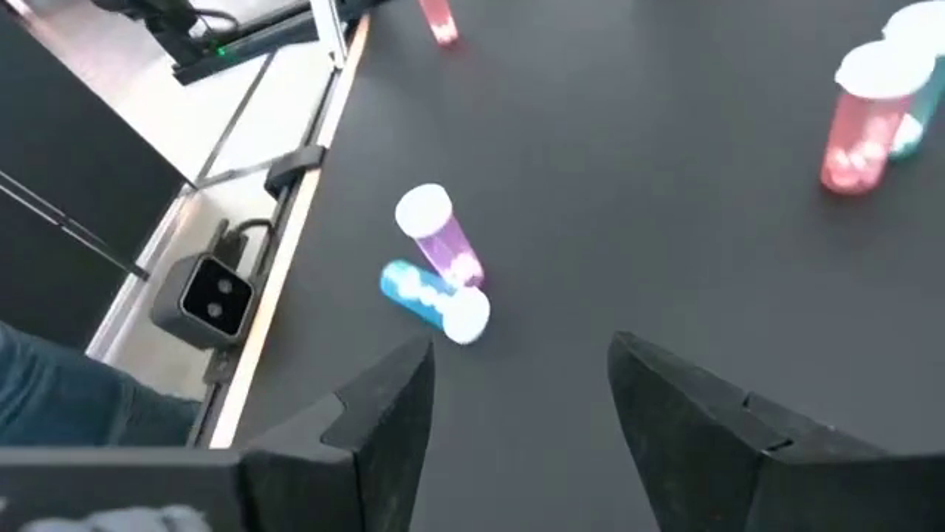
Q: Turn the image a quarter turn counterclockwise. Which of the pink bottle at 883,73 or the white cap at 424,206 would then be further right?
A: The white cap
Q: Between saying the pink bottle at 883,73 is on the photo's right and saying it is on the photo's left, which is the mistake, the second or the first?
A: The second
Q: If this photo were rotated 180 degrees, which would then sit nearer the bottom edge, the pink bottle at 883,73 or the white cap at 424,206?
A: The pink bottle
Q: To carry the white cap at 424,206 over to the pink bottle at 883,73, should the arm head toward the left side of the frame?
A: No
